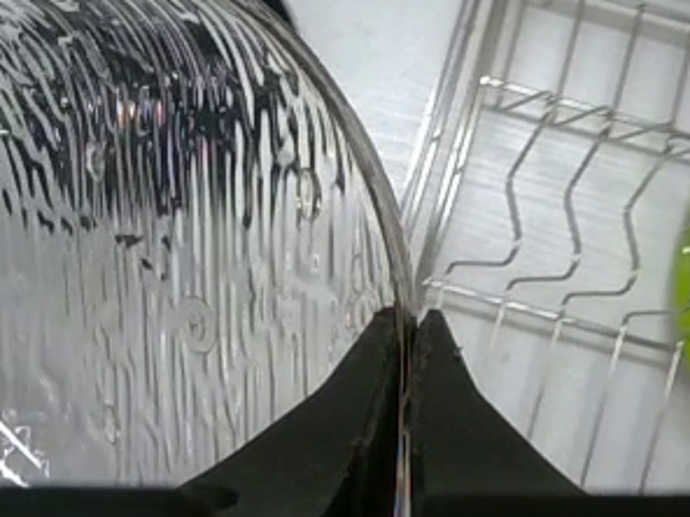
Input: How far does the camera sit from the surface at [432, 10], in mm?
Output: About 494 millimetres.
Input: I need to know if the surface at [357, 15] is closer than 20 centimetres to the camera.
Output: Nope.
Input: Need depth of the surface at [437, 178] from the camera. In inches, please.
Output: Maybe 19.1 inches.
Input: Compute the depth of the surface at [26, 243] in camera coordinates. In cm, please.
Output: Roughly 21.9 centimetres from the viewpoint.
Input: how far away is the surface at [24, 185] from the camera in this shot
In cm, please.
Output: The depth is 21.3 centimetres.
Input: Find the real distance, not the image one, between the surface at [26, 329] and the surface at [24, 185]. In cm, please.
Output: Estimated: 3.5 centimetres.
